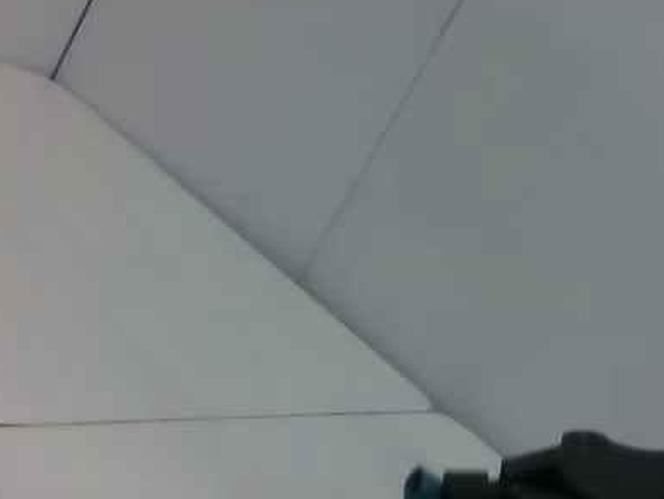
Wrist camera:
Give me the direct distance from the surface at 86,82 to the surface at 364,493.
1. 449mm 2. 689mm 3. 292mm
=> 2
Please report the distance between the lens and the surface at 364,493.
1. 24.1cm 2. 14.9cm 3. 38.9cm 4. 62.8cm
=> 4
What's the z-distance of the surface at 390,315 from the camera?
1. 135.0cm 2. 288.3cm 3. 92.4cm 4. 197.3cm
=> 3
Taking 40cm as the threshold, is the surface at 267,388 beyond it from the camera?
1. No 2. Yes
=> 2
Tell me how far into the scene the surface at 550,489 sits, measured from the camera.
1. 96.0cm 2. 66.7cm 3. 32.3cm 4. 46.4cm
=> 4
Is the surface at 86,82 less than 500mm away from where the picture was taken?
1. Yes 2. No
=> 2
